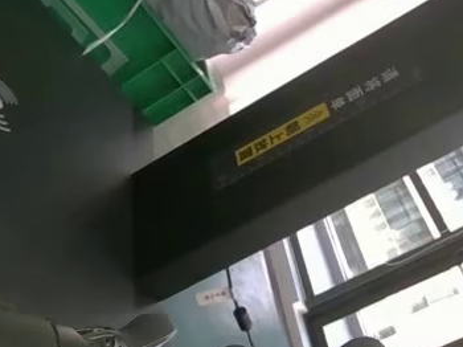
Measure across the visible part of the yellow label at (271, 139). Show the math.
True size ≈ 9.4 cm
Edge pixels: (237, 159), (328, 108)
Size in pixels = √((328 − 237)² + (159 − 108)²) = 104 px
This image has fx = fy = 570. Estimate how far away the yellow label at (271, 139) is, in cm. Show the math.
Depth = focal length × true size ÷ size in pixels = 570 × 9.4 ÷ 104 = 51.5 cm
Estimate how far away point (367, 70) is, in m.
0.501
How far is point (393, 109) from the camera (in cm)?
46.9
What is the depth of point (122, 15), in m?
0.675
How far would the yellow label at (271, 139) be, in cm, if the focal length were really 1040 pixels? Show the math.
Depth = focal length × true size ÷ size in pixels = 1040 × 9.4 ÷ 104 = 94.0 cm
